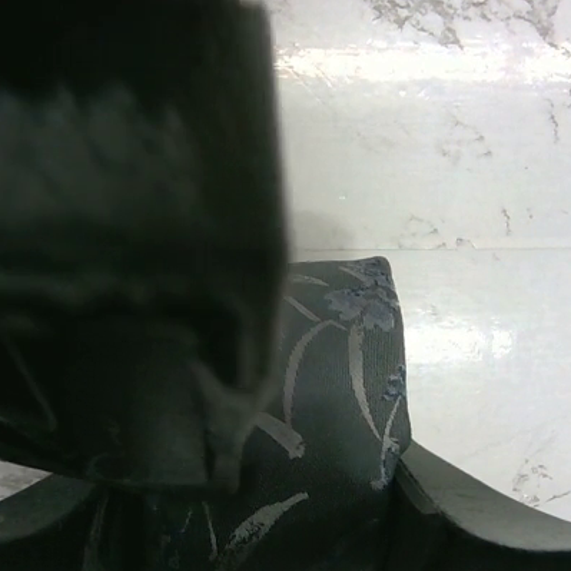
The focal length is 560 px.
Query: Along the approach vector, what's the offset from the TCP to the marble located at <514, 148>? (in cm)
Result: 4.8 cm along the approach axis.
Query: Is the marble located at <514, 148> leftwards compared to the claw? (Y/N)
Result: N.
